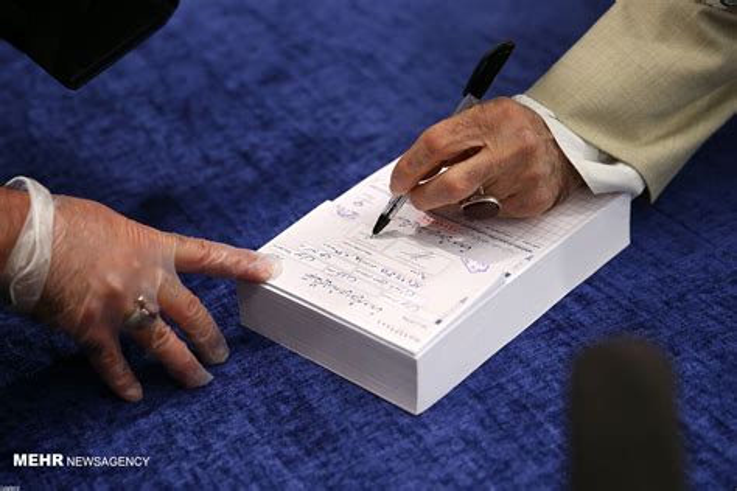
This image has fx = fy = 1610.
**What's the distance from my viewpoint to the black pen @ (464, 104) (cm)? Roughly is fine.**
approx. 99 cm

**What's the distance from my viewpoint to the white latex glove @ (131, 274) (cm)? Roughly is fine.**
approx. 90 cm

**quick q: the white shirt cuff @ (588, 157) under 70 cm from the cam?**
no

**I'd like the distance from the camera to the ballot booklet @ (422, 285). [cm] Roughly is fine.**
approx. 92 cm

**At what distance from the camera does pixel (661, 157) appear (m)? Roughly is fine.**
approx. 1.00 m

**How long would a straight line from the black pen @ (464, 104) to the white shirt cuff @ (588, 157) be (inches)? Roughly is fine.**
approx. 3 in

